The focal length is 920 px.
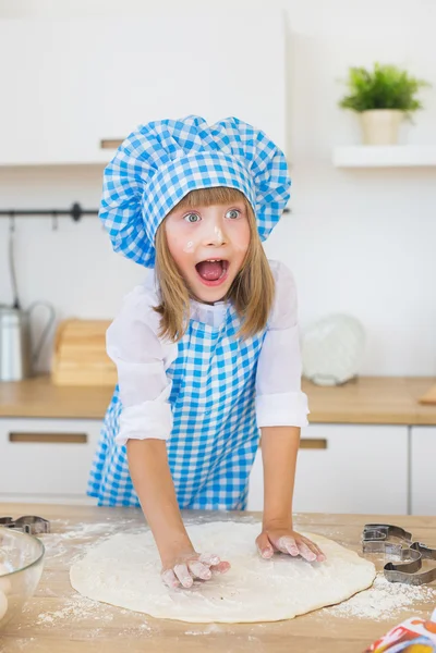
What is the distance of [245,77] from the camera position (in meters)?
2.36

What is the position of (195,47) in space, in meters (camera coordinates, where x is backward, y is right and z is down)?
(-2.37, -0.06, -0.72)

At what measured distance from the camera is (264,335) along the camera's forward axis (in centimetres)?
143

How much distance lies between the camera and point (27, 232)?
281 cm

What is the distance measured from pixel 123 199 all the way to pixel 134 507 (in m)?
0.49

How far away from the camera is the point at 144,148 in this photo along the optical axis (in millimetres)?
1292

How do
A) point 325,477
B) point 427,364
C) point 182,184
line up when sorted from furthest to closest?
point 427,364
point 325,477
point 182,184

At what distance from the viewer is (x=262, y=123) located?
2365mm

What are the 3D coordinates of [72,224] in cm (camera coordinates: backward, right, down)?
(-279, -44, -31)

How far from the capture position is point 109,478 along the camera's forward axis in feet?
5.06

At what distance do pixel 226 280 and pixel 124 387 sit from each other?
0.21 metres

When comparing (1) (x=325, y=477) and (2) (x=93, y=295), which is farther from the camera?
(2) (x=93, y=295)

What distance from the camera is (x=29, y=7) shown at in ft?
8.83

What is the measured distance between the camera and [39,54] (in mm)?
2422

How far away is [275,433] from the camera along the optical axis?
4.54ft

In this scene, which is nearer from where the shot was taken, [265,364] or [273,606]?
[273,606]

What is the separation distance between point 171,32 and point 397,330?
1063mm

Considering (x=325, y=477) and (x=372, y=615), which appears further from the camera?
(x=325, y=477)

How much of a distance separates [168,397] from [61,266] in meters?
1.51

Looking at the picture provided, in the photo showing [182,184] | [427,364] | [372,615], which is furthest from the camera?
[427,364]

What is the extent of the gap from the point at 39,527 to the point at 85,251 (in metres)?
1.56

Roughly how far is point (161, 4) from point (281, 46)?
0.49 meters

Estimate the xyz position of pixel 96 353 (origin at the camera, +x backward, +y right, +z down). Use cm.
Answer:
(-258, -34, 8)
